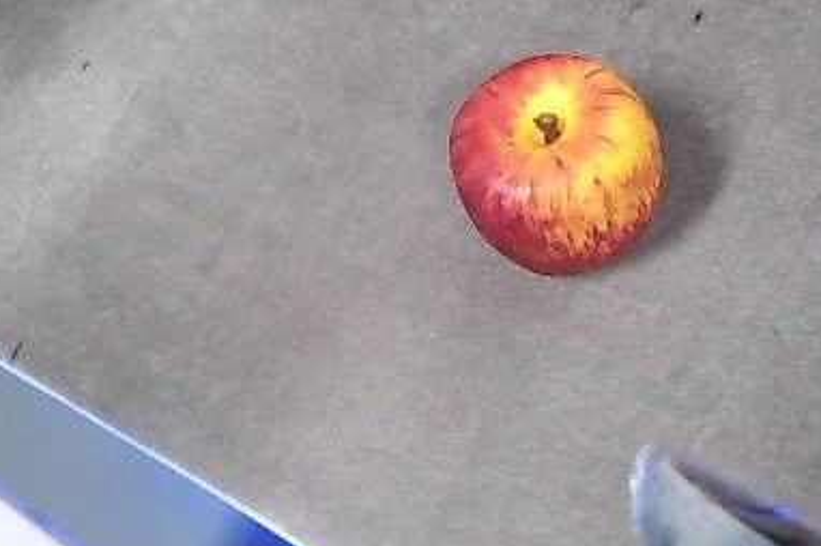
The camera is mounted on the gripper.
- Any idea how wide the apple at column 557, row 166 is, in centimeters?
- About 6.5cm, judging by the image.
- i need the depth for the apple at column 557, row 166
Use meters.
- 0.313m, roughly.
